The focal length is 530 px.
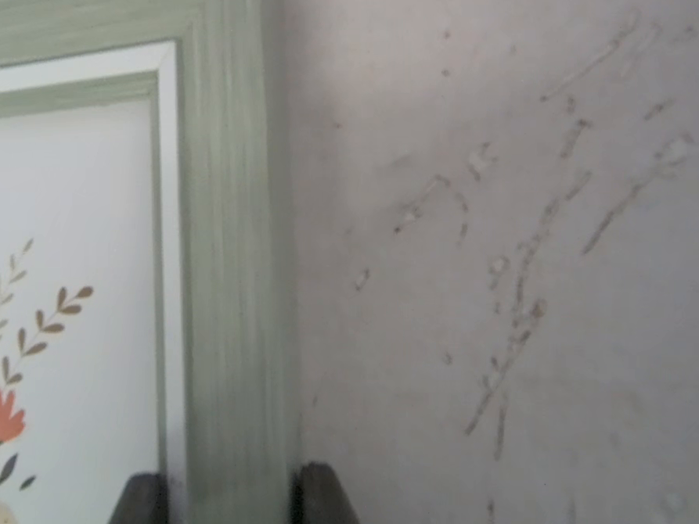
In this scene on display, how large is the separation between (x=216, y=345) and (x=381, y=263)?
0.112 feet

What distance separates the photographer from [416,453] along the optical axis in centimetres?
10.4

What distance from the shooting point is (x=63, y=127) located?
0.10m

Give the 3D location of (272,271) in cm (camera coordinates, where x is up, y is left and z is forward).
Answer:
(-0.1, 1.5, 9.6)

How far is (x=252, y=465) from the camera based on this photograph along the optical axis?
0.309ft

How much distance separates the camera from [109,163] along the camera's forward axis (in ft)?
0.33

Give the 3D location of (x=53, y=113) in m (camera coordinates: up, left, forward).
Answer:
(0.029, 0.063, 0.100)

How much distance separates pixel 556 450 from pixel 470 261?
0.104 feet

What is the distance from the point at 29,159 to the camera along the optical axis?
0.10m

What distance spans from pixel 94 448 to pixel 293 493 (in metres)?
0.04

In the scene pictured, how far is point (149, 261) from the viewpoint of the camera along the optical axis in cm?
10.2

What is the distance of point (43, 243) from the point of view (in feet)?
0.33

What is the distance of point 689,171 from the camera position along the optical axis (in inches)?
3.94

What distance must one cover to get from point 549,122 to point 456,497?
63mm

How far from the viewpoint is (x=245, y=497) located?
3.69 inches

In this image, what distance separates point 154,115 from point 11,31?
0.03 metres

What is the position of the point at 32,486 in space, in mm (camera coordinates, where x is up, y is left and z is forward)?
(-44, 66, 102)
